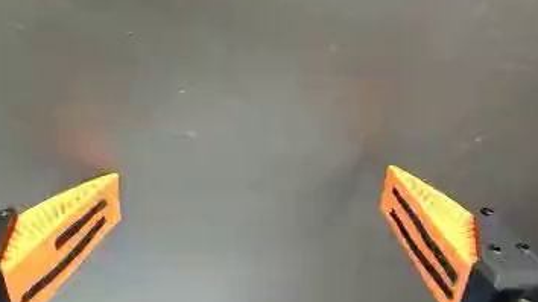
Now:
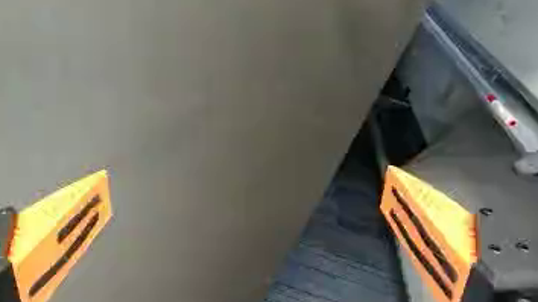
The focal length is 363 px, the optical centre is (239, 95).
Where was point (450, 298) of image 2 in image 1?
on the gripper
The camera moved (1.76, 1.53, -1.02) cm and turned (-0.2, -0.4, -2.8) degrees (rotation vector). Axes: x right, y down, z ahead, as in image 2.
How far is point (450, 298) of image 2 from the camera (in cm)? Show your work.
In image 1: it moves with the camera, so can't triangulate
Estimated depth ~ 12.5 cm
